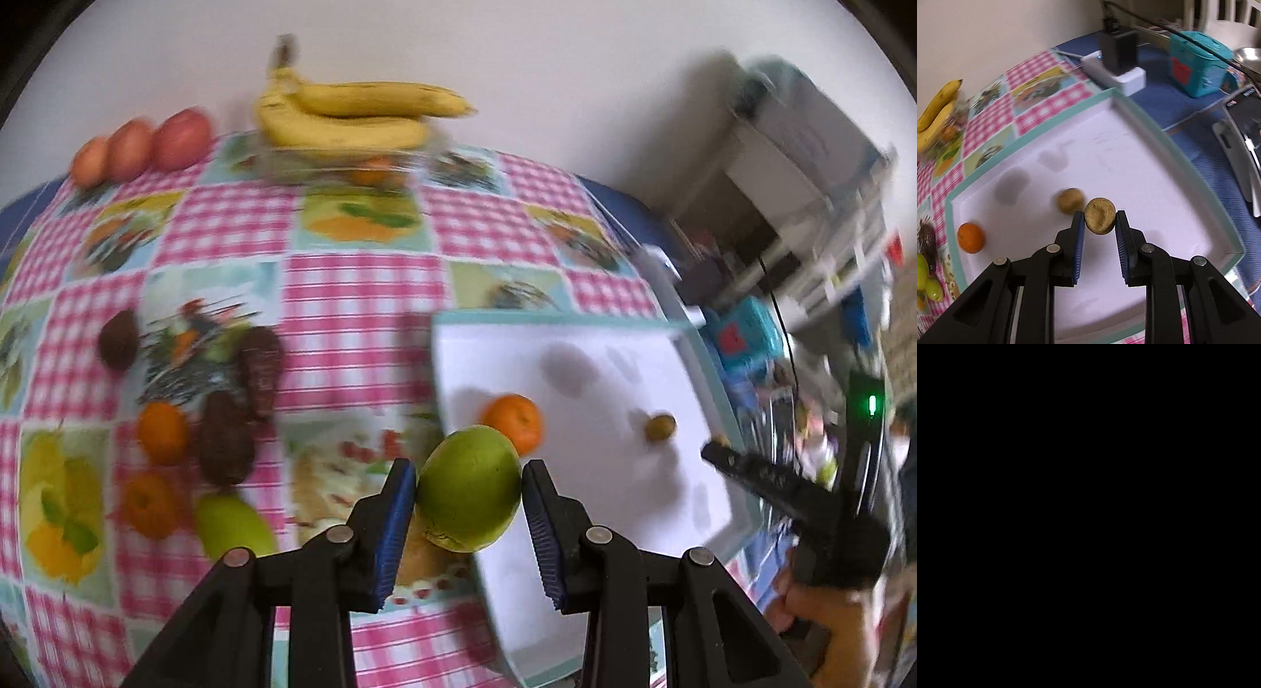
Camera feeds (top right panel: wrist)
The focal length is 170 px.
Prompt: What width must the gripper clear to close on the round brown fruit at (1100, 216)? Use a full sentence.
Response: The round brown fruit at (1100, 216) has a width of 2.1 cm.

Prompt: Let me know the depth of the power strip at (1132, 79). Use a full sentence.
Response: From where the picture was taken, the power strip at (1132, 79) is about 21.1 cm away.

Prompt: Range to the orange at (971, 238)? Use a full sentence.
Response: Relative to the camera, the orange at (971, 238) sits at a depth of 14.6 cm.

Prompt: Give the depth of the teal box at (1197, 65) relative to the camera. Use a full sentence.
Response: In camera coordinates, the teal box at (1197, 65) has a depth of 16.2 cm.

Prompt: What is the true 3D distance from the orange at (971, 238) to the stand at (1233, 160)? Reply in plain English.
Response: Straight-line distance, the orange at (971, 238) to the stand at (1233, 160): 31.4 cm.

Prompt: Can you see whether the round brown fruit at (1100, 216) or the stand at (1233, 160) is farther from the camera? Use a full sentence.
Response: In this photo, of the round brown fruit at (1100, 216) and the stand at (1233, 160), the more distant one is the stand.

